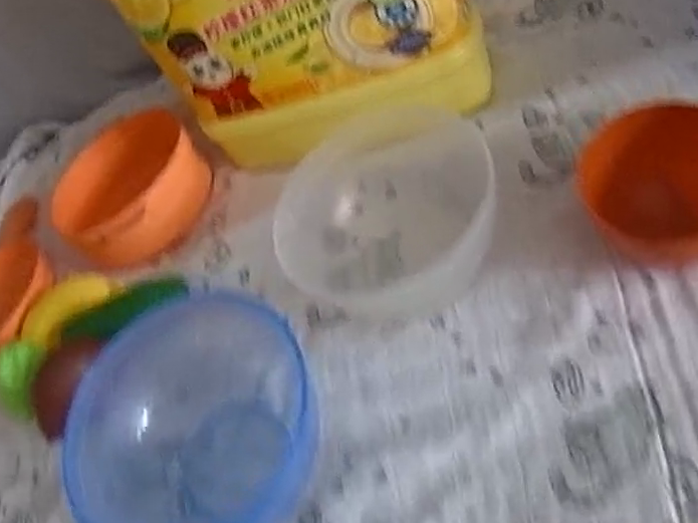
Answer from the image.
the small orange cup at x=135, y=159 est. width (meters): 0.081
